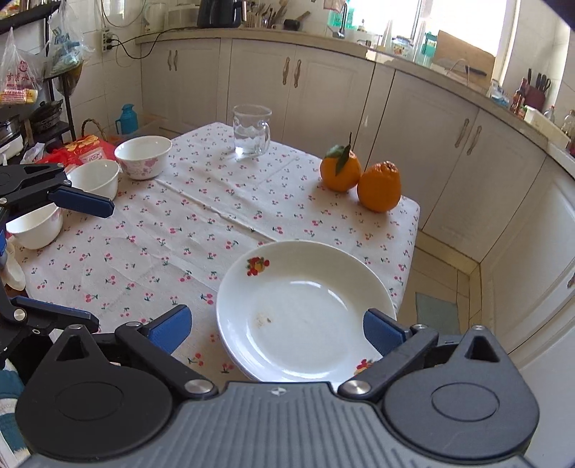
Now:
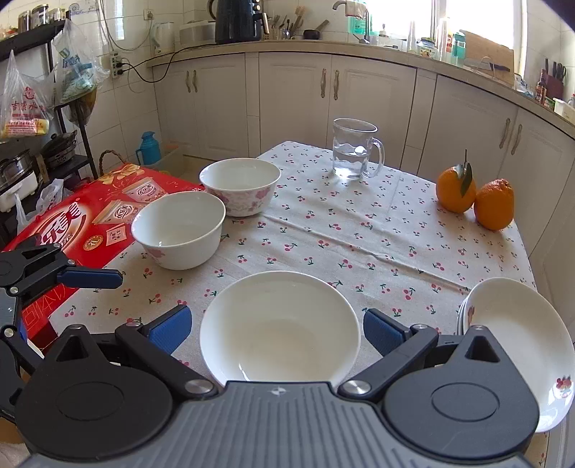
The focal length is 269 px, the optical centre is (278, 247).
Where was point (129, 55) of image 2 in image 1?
[120, 32]
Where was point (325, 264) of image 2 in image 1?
[177, 216]
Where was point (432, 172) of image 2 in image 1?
hidden
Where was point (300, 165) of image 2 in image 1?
[210, 143]
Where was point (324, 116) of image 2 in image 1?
[283, 102]
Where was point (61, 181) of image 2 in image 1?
[42, 145]
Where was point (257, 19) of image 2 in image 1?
[238, 7]
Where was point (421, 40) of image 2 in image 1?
[396, 37]
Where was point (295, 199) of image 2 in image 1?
[186, 169]
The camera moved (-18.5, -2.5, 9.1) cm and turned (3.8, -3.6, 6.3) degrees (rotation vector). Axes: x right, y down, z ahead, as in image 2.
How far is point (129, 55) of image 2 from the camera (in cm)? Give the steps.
Same point in image 1: (120, 32)
Lens distortion: too large to triangulate
Depth by eye ≈ 115.9 cm
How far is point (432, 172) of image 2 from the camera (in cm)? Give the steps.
Same point in image 1: hidden, so can't triangulate
Depth by eye ≈ 103.0 cm
